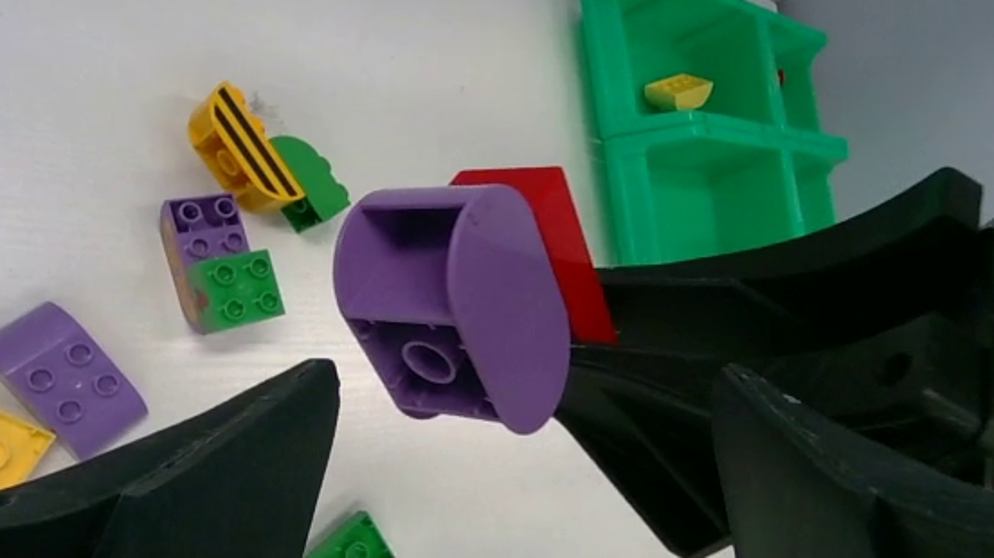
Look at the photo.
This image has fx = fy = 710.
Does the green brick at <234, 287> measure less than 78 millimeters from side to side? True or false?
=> true
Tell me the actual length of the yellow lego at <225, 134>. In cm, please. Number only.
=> 5.6
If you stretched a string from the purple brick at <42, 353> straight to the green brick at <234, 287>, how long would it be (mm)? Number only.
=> 75
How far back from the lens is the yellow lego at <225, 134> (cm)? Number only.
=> 31.9
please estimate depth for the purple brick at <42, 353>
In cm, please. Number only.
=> 27.0
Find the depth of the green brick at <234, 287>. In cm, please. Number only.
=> 30.6
